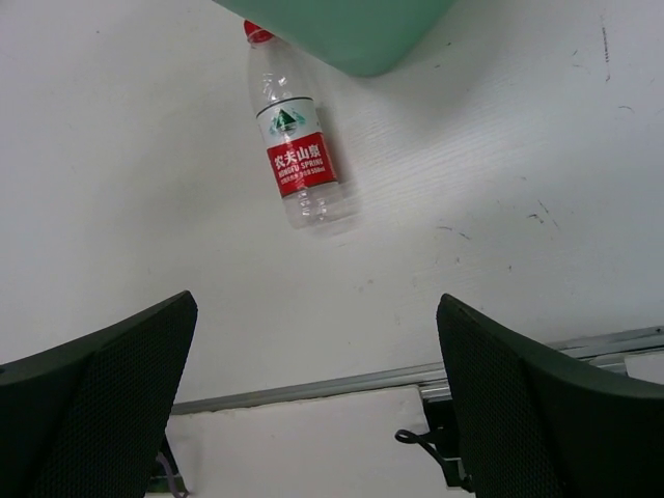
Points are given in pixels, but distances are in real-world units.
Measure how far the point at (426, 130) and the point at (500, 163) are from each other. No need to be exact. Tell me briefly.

Looks like 3 inches.

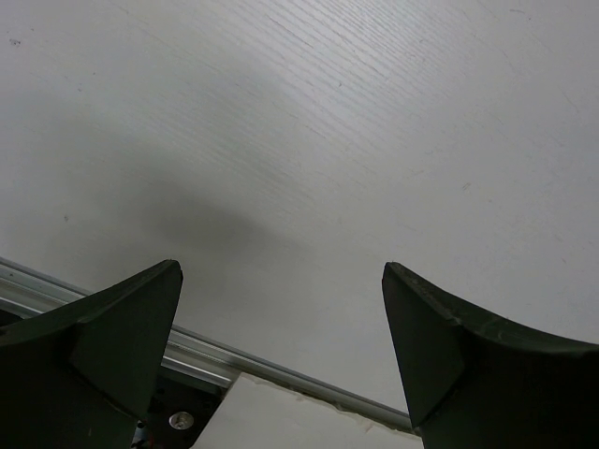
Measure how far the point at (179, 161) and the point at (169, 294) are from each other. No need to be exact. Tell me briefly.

Looks like 5 inches.

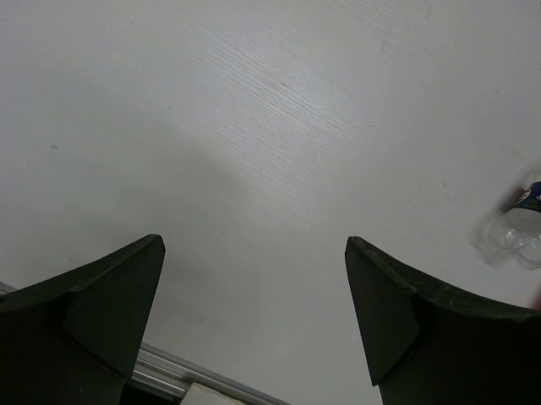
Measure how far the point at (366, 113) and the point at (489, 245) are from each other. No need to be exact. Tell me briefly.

Looks like 9 inches.

